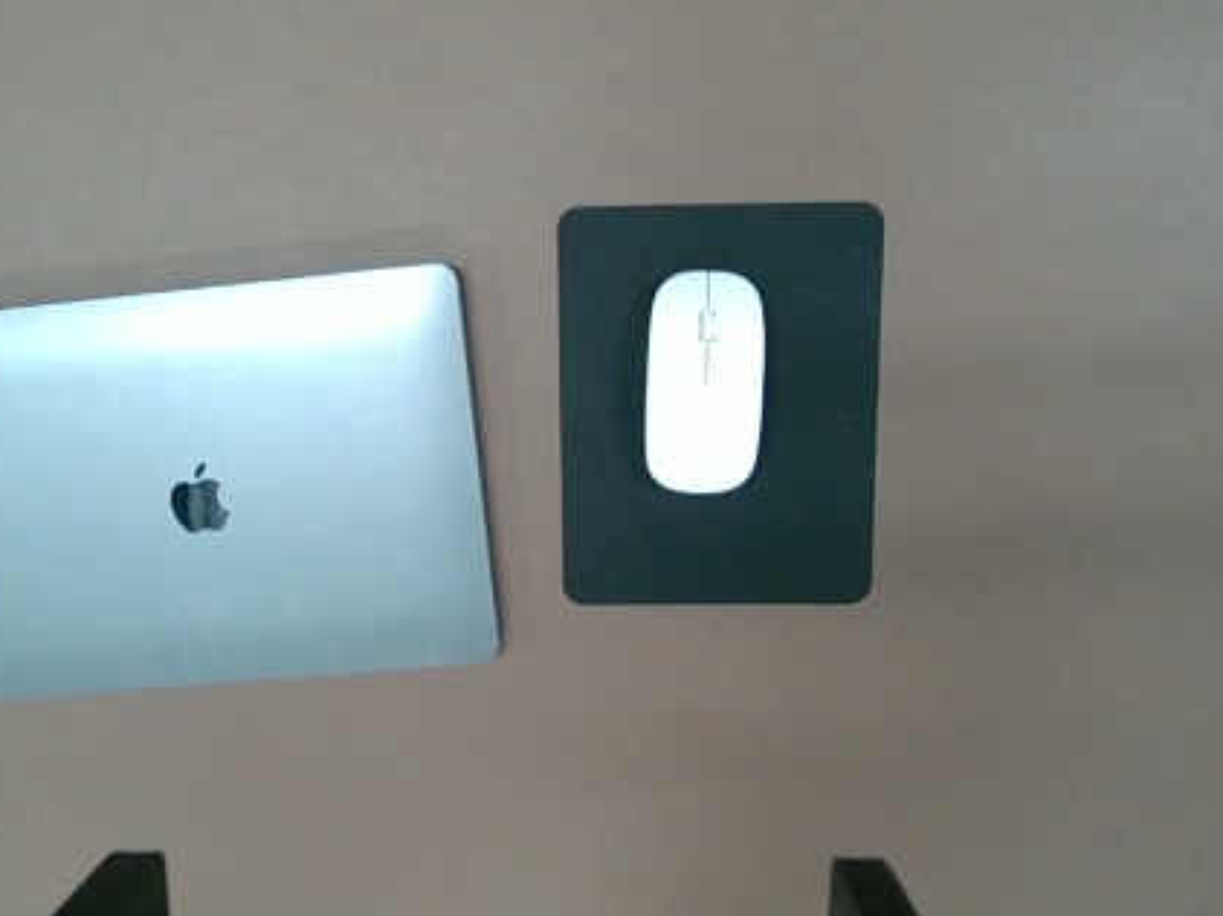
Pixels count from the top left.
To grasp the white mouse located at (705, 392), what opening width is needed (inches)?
2.3 in

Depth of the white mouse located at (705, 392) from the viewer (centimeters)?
55.9 cm

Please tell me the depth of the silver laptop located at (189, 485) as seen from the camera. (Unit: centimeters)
59.4 cm

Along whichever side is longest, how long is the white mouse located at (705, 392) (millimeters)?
112 mm

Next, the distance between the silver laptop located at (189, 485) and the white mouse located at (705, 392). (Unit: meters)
0.275 m

